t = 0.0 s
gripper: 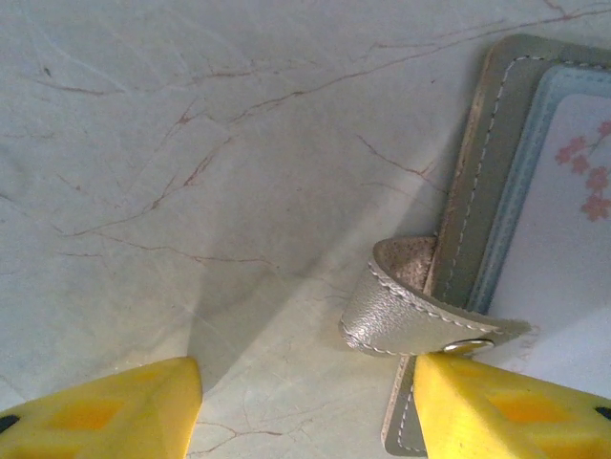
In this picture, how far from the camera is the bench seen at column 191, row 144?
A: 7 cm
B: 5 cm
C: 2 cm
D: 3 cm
A
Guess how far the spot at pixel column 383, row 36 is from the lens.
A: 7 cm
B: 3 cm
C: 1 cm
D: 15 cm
A
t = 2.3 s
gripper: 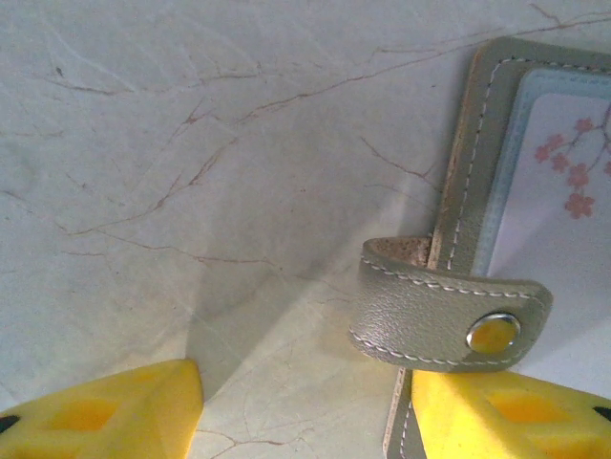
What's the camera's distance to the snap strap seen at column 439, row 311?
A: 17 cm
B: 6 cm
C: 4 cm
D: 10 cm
B
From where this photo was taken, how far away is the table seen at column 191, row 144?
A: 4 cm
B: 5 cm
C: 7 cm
C
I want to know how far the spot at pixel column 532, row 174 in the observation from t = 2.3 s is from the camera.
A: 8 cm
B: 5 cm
A
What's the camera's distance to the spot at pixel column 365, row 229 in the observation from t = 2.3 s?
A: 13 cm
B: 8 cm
B
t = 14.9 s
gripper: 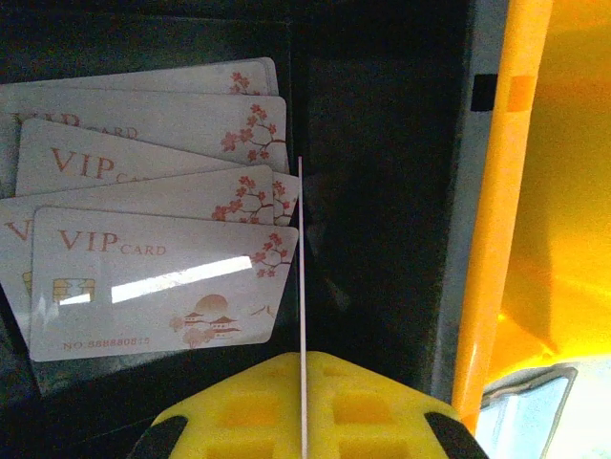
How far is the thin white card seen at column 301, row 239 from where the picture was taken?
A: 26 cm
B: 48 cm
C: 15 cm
C
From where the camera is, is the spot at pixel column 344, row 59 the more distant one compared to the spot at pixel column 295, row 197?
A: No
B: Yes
A
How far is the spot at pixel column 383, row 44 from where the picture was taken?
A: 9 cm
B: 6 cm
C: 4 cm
A
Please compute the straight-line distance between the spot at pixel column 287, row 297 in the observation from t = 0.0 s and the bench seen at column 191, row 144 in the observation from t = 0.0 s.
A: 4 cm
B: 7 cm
A
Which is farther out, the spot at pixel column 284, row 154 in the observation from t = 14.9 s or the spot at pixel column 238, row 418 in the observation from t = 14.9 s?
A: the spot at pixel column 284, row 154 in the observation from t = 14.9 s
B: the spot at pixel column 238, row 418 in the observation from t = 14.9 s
A
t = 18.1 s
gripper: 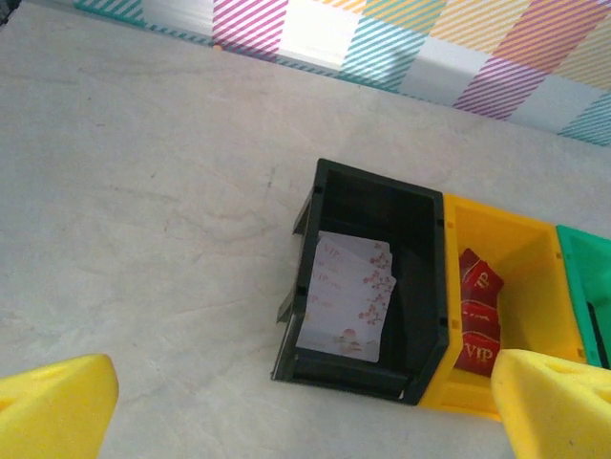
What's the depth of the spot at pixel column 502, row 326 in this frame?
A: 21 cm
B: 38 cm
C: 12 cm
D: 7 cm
B
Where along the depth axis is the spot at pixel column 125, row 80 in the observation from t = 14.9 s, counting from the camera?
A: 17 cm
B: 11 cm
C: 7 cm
B
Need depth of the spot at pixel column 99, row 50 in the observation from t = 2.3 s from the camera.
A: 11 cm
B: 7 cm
B
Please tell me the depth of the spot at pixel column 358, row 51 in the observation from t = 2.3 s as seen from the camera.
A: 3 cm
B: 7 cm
B
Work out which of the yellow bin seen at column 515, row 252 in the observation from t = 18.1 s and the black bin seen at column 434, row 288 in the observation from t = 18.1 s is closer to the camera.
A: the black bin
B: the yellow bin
A
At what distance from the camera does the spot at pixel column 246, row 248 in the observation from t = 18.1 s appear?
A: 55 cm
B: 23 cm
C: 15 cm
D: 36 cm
D
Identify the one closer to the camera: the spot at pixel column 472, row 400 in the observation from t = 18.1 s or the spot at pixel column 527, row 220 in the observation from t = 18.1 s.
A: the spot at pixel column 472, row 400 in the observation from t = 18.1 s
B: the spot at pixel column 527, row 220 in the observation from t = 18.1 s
A
